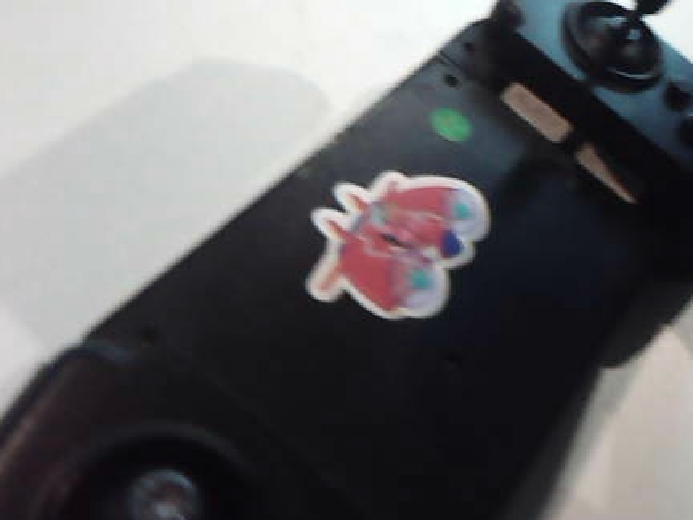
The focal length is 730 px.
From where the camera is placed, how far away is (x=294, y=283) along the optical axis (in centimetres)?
14.6

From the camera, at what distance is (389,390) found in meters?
0.140

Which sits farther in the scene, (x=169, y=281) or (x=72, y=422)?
(x=169, y=281)

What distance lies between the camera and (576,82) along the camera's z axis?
0.189 metres

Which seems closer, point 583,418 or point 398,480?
point 398,480

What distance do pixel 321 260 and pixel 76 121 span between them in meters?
0.075

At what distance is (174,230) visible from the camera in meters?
0.178

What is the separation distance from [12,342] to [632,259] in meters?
0.141

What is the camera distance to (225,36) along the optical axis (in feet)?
0.691

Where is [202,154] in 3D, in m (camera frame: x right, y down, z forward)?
(-0.036, -0.026, 0.190)

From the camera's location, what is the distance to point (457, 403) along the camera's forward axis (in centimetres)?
14.3

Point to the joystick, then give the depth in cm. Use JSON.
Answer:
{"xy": [159, 504], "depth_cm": 11.0}

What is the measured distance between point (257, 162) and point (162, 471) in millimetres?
100

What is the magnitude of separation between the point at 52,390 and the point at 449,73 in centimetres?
12.4

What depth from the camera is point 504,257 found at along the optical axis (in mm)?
165

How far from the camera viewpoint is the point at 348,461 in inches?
5.11

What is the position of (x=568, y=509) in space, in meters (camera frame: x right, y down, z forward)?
(0.055, 0.062, 0.176)

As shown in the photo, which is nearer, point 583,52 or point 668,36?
point 583,52
